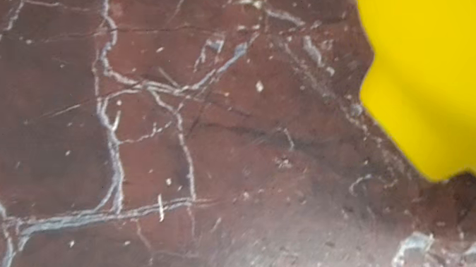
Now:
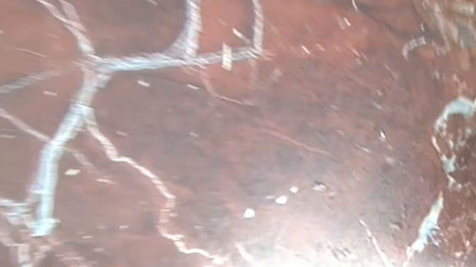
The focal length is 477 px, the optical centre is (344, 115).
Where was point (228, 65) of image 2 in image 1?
[164, 217]
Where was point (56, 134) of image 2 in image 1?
out of view
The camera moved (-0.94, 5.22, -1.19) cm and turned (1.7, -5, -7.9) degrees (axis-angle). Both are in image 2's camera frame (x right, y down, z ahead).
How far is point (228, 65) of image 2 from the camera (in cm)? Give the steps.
Match in image 1: (164, 217)
Lens distortion: small, but non-square pixels can throw off triangulation
Depth by eye: about 19.9 cm
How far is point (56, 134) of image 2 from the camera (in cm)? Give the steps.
Match in image 1: out of view, so can't triangulate
Depth by eye: about 22.3 cm
